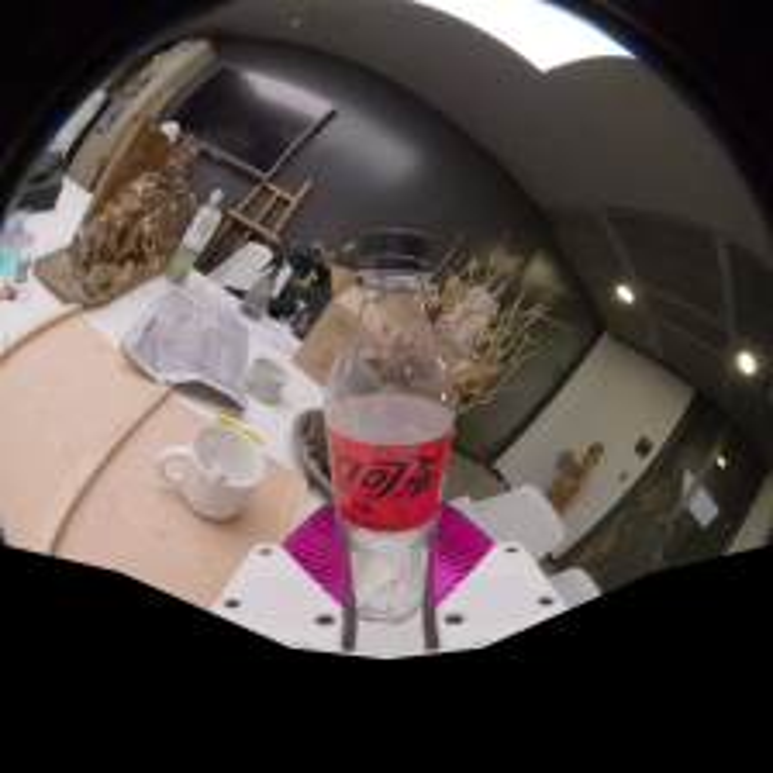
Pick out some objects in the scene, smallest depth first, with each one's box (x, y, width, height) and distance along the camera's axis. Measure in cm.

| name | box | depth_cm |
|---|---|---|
| clear plastic water bottle | [324, 228, 132, 393] | 9.1 |
| white mug | [159, 424, 107, 97] | 33.9 |
| small gray cup | [245, 359, 45, 45] | 55.1 |
| white chair | [549, 569, 51, 38] | 68.5 |
| cardboard box | [293, 286, 69, 100] | 77.6 |
| white chair | [466, 487, 100, 75] | 114.2 |
| bronze sculpture | [545, 442, 59, 72] | 268.2 |

